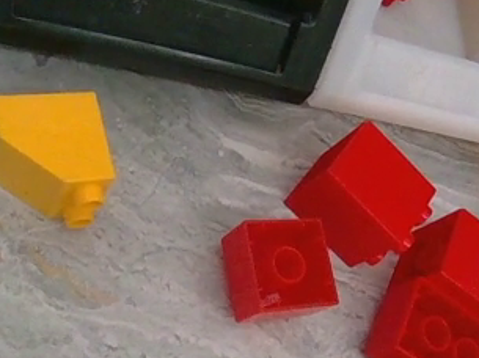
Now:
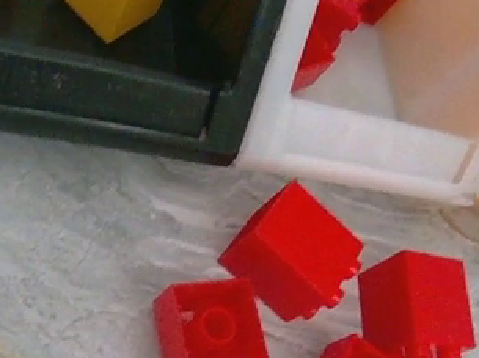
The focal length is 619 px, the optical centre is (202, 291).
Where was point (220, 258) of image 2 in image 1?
[286, 199]
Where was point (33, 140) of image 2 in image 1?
[103, 71]
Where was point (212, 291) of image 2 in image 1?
[285, 229]
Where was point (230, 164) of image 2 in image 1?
[303, 101]
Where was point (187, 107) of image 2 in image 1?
[266, 39]
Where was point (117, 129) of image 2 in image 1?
[194, 59]
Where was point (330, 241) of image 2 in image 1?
[403, 184]
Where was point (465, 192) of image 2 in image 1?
out of view
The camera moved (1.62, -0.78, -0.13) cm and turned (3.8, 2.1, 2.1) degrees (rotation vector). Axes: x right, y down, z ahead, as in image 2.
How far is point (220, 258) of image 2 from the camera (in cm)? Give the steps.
In image 1: (286, 199)
Lens distortion: small
With the camera's turn undone = (286, 199) rotated by (-3.8, -2.1, -2.1) degrees = (260, 238)
Shift in x = 260 - 220 = 40 px
Pixels from centre = 260 - 202 = 58 px
Depth = (focal length · move right - pixels from centre · move ahead) / shift = (619 · 1.62 - 58 · (-0.13)) / 40 = (1002.78 - (-7.54)) / 40 = 1010.32 / 40 = 25.3 cm
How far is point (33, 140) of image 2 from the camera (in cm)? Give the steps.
In image 1: (103, 71)
Lens distortion: small
With the camera's turn undone = (103, 71) rotated by (-3.8, -2.1, -2.1) degrees = (75, 119)
Shift in x = 75 - 33 = 42 px
Pixels from centre = 75 - 202 = -127 px
Depth = (focal length · move right - pixels from centre · move ahead) / shift = (619 · 1.62 - (-127) · (-0.13)) / 42 = (1002.78 - 16.51) / 42 = 986.27 / 42 = 23.5 cm
